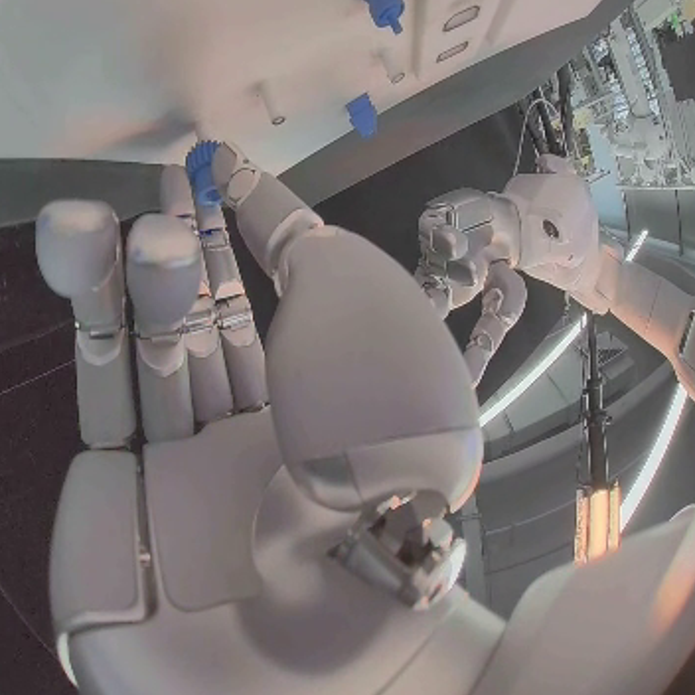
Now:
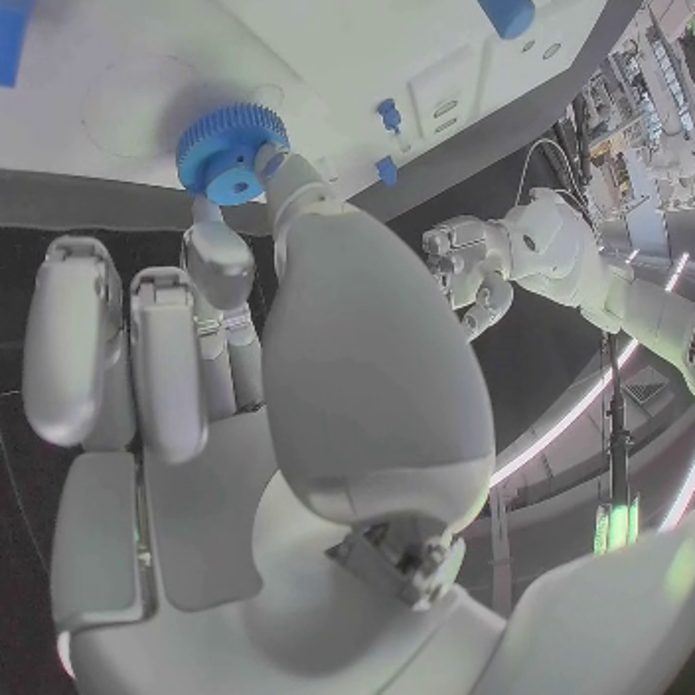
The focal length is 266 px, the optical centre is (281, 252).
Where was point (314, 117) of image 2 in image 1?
out of view
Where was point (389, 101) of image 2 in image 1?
out of view
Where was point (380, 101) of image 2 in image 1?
out of view
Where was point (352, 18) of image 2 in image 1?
out of view
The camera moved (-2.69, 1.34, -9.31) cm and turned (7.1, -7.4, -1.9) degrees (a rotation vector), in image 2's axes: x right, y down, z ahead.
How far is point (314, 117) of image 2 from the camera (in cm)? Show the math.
In image 1: out of view, so can't triangulate
Depth ≈ 17.1 cm
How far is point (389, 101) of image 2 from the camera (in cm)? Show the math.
In image 1: out of view, so can't triangulate
Depth ≈ 17.6 cm
